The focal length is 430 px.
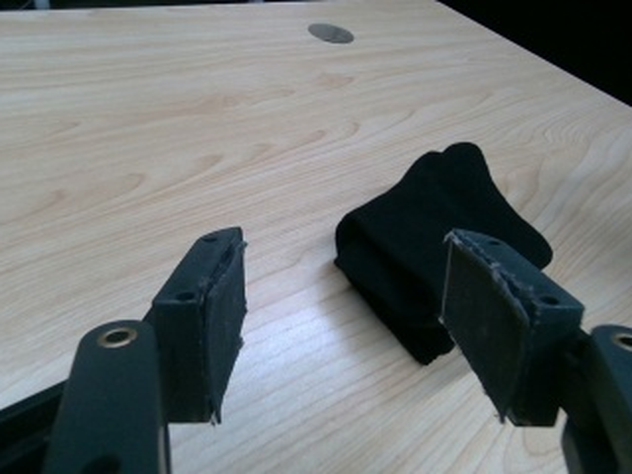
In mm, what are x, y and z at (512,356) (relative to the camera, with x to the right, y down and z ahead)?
(33, 20, 72)

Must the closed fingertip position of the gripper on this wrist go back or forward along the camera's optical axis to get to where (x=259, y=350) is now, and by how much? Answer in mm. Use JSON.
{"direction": "forward", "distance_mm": 71}

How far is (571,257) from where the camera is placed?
0.272 metres

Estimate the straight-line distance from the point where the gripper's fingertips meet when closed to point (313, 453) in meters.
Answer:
0.088

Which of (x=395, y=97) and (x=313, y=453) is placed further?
(x=395, y=97)

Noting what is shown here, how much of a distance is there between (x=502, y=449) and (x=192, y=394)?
0.155m

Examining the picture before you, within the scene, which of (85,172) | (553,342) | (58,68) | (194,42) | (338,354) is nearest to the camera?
(553,342)

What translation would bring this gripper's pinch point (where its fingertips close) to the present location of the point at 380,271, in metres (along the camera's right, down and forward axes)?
(0.021, 0.009, 0.080)

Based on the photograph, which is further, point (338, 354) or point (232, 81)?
point (232, 81)

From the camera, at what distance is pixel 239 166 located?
0.266m

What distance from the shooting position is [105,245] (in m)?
0.203

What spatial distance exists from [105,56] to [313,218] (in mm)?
219

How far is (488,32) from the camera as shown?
1.860 feet

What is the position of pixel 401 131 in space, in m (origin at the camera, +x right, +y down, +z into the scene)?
(0.067, -0.083, 0.337)

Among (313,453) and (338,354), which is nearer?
(313,453)

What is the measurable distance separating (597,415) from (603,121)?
18.51 inches

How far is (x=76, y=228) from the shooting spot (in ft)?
0.677

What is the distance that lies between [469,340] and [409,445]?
0.103 meters

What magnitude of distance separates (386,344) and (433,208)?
0.229ft

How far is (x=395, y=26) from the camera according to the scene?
509mm

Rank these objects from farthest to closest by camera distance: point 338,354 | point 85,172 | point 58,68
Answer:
point 58,68 → point 85,172 → point 338,354

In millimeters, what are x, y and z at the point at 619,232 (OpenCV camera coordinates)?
(212, -3, 303)

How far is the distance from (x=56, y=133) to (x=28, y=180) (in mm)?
44

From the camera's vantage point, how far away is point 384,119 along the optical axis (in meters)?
0.344

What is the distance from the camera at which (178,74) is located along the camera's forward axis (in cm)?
32.8

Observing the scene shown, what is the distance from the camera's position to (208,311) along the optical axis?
0.070 meters

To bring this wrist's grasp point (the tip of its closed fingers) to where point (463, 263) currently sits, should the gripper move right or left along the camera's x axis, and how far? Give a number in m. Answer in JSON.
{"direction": "right", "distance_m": 0.023}
